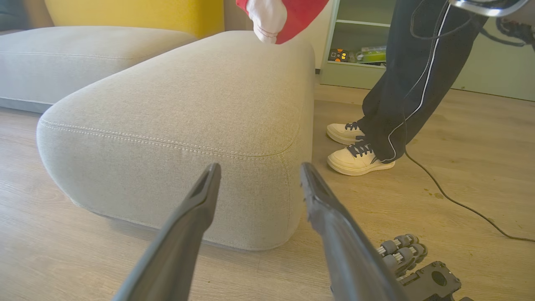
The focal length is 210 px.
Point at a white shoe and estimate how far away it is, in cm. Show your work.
Location: (353, 161)
Endpoints: (356, 142), (364, 174)
Span in pixels = √((364 − 356)² + (174 − 142)²) = 33 px
Actual span ≈ 12.5 cm
Depth = focal length × actual span / span in pixels = 210 × 12.5 / 33 = 79.5 cm
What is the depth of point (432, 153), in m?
0.93
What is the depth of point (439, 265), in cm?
35.9
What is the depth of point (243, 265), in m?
0.50
